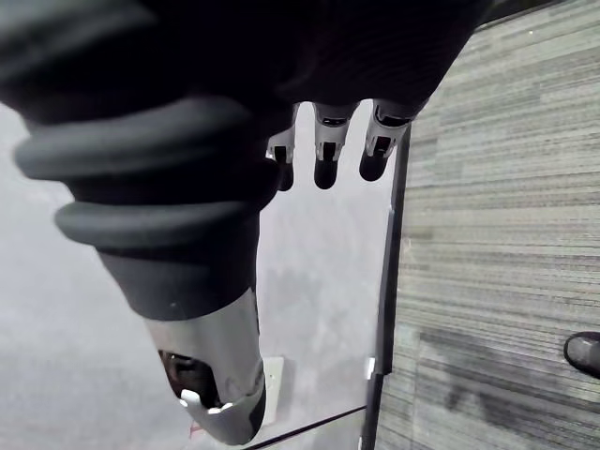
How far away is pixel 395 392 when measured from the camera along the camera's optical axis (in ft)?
1.902

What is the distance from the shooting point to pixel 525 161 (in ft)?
1.765

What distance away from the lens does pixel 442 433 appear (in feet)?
1.675

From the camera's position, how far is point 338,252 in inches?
19.05

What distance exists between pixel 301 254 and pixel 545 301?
41.9 centimetres

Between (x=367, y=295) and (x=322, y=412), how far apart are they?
0.732 feet

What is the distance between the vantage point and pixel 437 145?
2.173ft

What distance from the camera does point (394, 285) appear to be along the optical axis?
2.086 ft

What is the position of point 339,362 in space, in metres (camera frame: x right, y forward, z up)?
(0.083, 0.491, -0.219)

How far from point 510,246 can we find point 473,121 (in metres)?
0.290

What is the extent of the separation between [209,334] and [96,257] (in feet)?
0.674

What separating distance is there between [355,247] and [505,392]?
1.123ft

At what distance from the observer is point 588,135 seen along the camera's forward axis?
19.04 inches

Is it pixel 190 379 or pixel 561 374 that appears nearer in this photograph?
pixel 190 379

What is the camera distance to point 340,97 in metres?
0.069

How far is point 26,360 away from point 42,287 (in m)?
0.050

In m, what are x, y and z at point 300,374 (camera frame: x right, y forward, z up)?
(0.012, 0.415, -0.204)

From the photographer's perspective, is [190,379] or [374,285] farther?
[374,285]

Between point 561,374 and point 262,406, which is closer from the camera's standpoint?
point 262,406

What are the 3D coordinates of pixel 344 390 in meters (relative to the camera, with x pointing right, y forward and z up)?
(0.093, 0.503, -0.275)

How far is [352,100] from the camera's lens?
7.2 centimetres

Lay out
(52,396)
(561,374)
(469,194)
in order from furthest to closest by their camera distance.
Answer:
1. (469,194)
2. (561,374)
3. (52,396)

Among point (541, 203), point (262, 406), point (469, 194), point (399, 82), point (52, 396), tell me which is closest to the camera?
point (399, 82)
